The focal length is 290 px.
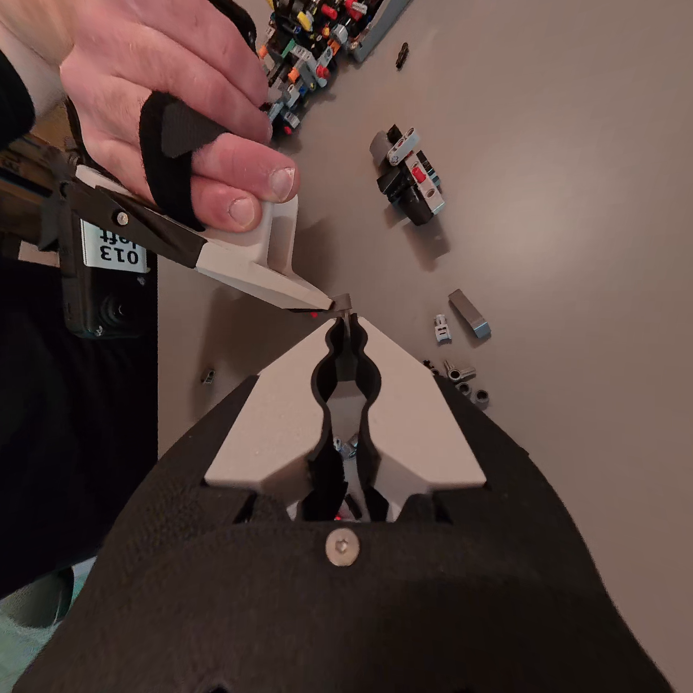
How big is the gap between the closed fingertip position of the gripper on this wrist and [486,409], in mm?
94

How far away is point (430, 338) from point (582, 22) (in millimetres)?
205

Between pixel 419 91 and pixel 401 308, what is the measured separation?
0.166m

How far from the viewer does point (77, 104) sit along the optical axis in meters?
0.133

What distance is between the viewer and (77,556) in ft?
0.982

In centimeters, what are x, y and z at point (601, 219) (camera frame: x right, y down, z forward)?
(13.4, -6.7, 15.3)

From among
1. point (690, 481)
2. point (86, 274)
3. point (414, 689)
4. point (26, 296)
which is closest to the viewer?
point (414, 689)

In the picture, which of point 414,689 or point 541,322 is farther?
point 541,322

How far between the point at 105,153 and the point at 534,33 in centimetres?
26.1

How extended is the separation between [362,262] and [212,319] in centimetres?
16.8

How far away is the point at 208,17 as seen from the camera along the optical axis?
124 mm

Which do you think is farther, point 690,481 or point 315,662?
point 690,481

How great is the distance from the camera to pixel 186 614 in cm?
4.2

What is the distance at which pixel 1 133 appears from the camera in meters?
0.257

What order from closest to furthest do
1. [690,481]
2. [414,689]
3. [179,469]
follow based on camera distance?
[414,689] < [179,469] < [690,481]

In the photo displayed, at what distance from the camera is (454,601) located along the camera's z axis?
0.043 m

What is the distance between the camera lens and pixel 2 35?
23.3cm

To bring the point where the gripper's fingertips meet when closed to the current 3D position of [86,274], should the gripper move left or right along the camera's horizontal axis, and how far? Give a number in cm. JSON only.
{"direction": "left", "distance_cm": 16.1}

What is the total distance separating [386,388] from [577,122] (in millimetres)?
199

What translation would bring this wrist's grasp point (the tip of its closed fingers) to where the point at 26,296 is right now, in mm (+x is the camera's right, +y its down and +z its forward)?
(-312, -34, 131)

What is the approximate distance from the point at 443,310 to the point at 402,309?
0.089 ft

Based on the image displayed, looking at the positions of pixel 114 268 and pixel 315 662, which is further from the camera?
pixel 114 268

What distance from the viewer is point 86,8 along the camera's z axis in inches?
4.64

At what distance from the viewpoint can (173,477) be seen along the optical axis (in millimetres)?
64

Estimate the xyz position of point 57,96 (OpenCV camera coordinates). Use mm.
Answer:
(-274, -237, 275)

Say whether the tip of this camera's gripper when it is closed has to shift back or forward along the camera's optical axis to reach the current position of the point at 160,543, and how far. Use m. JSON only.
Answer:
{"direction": "back", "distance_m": 0.100}

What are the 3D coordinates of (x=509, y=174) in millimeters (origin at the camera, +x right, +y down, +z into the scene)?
(100, -106, 178)
